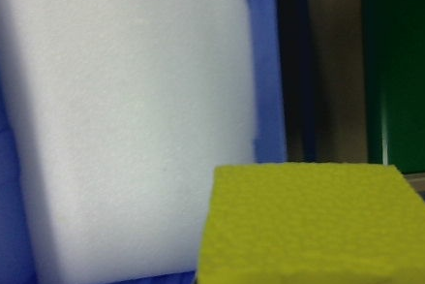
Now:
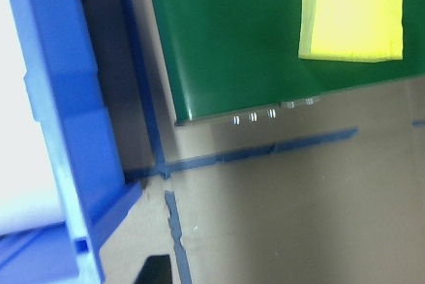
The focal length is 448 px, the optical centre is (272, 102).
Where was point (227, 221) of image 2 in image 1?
hidden
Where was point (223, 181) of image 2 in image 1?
hidden
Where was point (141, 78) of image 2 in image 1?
[305, 97]
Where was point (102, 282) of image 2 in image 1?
out of view
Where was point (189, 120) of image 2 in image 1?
hidden
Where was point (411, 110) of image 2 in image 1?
out of view
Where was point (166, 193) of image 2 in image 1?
hidden
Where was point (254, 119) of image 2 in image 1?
out of view
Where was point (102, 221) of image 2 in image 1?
out of view
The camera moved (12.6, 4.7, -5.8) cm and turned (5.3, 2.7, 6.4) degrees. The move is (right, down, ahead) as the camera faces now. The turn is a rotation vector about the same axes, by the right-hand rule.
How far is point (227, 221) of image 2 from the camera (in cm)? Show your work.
Same point in image 1: hidden, so can't triangulate
Depth: about 41.4 cm
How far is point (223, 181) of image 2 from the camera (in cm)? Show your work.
Same point in image 1: hidden, so can't triangulate
Depth: about 41.0 cm
